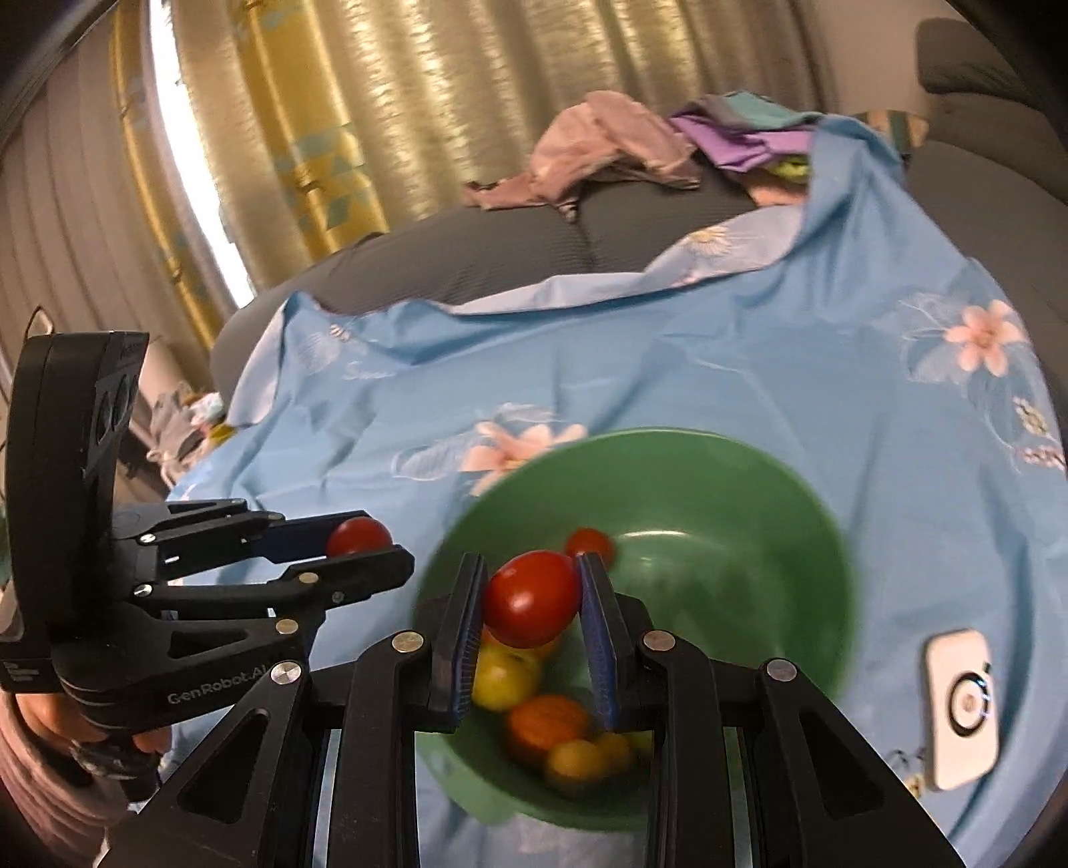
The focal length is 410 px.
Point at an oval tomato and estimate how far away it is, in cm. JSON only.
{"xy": [587, 541], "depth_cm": 25.1}
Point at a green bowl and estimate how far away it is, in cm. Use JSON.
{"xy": [732, 555], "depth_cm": 22.0}
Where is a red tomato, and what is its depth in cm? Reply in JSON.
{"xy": [532, 598], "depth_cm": 10.3}
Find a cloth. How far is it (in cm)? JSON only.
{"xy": [606, 137], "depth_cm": 44.7}
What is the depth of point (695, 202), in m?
0.480
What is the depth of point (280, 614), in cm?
10.1
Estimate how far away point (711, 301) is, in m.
0.426
